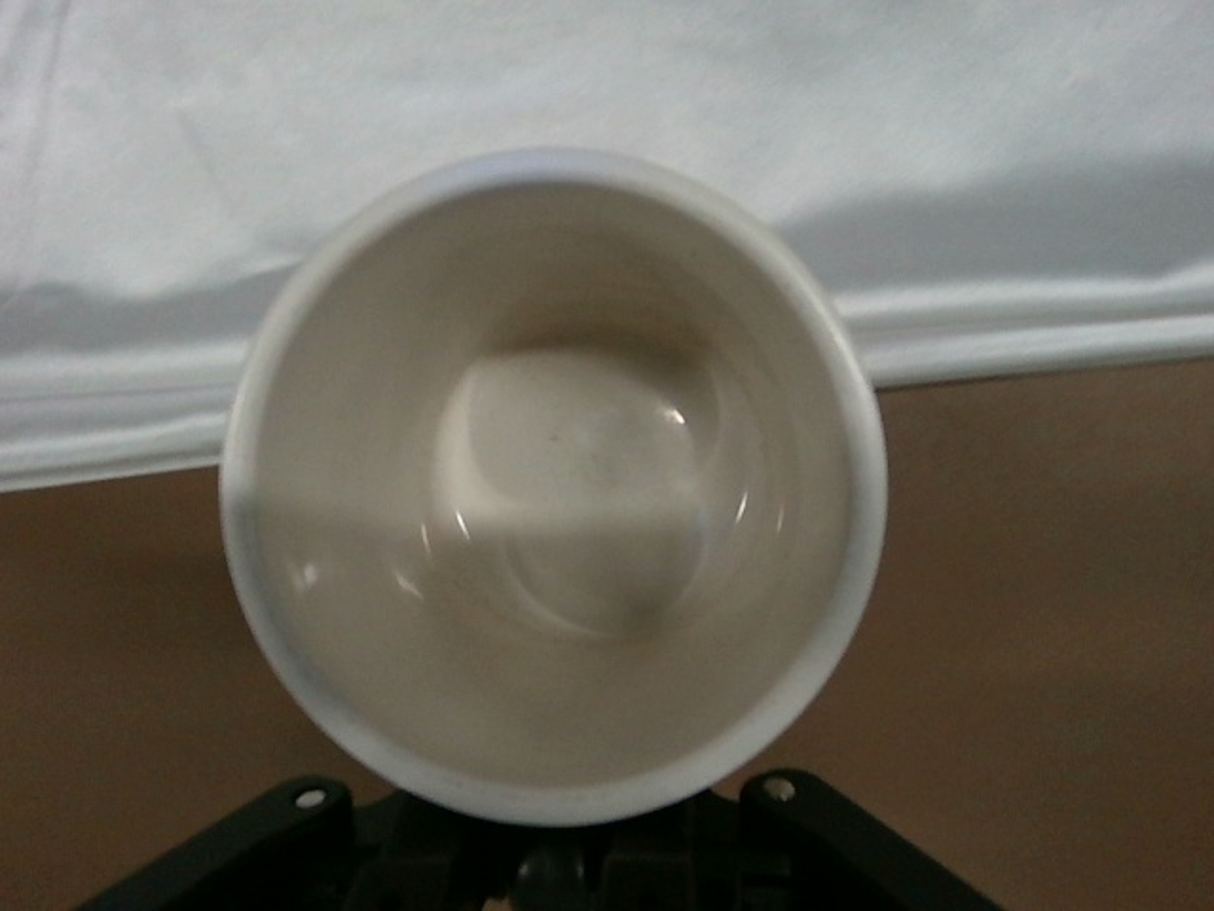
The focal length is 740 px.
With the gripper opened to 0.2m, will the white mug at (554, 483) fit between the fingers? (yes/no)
Yes.
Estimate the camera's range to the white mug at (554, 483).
Roughly 16.7cm.
